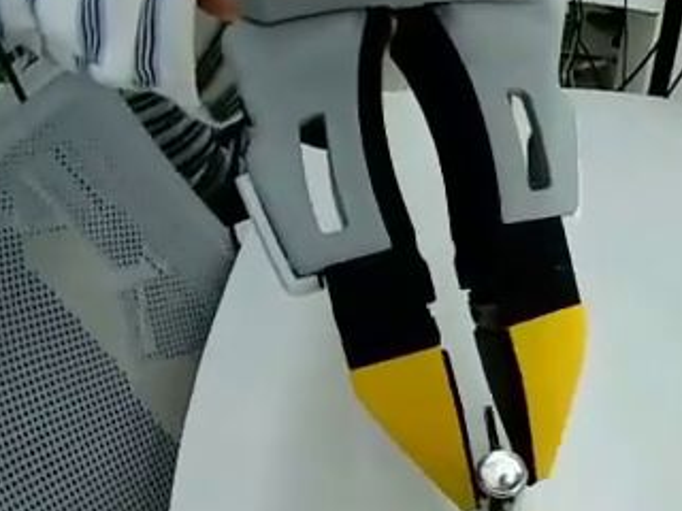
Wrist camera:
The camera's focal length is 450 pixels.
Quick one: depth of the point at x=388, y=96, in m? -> 0.439 m.
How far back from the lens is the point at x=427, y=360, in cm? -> 9.3 cm.
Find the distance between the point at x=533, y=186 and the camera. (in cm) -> 10.0 cm.
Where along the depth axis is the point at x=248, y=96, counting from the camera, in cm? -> 9.7 cm.
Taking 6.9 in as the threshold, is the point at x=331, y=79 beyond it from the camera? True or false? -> False.
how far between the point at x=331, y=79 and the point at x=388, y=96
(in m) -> 0.366 m.
